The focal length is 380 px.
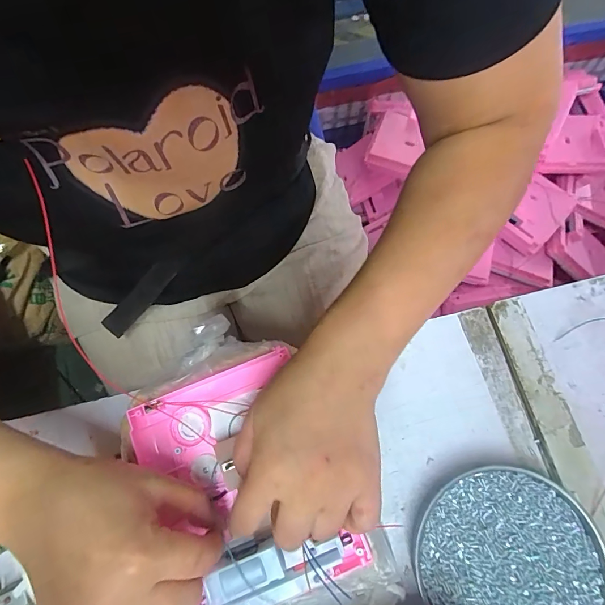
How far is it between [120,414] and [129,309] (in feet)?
0.357

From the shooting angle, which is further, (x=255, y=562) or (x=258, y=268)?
(x=258, y=268)

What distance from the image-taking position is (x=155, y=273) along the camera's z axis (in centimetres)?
37.5

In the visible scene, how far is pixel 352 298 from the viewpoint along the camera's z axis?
0.822 ft

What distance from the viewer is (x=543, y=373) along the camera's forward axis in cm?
33.8

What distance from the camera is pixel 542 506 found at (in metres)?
0.290

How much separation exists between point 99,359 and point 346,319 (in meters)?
0.326

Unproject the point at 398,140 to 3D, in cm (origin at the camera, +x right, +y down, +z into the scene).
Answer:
(18.0, -30.7, 76.6)

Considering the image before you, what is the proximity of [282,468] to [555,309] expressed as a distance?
28.9 cm

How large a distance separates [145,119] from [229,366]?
177 millimetres

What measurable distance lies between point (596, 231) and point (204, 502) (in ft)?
3.188

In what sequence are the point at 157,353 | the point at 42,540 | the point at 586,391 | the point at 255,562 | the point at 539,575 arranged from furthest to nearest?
the point at 157,353 → the point at 586,391 → the point at 539,575 → the point at 255,562 → the point at 42,540

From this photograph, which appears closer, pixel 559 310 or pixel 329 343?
pixel 329 343

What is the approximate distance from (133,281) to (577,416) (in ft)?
1.387

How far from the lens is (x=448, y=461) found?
12.47 inches

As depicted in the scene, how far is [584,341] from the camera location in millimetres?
349

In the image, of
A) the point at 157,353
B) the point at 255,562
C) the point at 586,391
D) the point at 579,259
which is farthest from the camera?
the point at 579,259

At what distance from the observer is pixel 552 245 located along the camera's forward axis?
0.771 m

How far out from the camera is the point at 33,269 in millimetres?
834

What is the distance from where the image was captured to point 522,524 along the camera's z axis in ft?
0.950

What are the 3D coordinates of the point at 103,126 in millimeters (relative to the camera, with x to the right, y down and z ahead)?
(-100, -87, 192)

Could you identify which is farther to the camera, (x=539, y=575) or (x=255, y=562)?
(x=539, y=575)

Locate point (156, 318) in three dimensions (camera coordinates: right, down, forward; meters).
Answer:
(-0.160, 0.018, 0.409)
